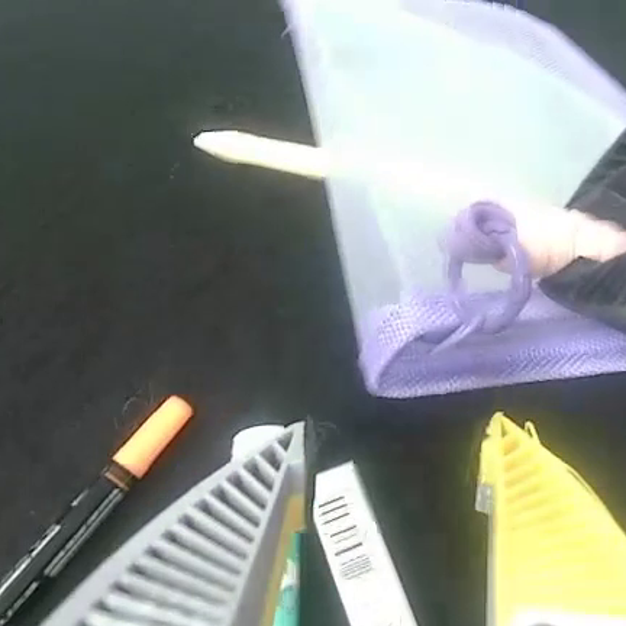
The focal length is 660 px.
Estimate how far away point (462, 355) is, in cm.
16.0
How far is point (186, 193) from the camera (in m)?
0.278
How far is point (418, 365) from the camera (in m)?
0.161
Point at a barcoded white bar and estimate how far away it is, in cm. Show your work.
Position in the image: (376, 604)
Endpoints: (336, 588), (394, 567)
Size in the image = √((394 - 336)² + (588 - 567)²) = 62 px
Real size ≈ 1.6 cm
Distance = focal length · real size / size in the image = 660 · 1.6 / 62 = 17.0 cm
